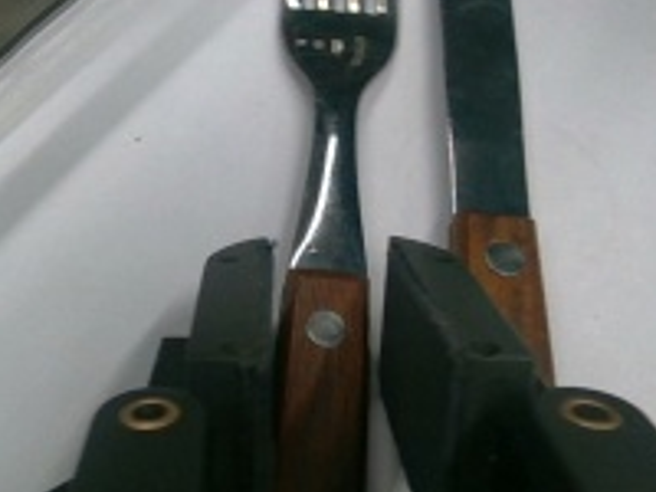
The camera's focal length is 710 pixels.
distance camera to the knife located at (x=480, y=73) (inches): 5.3
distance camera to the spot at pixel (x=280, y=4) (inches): 5.9
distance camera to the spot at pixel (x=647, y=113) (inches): 5.5
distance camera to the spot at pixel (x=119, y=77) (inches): 5.4
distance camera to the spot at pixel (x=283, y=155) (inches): 5.1
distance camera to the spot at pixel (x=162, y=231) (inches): 4.7
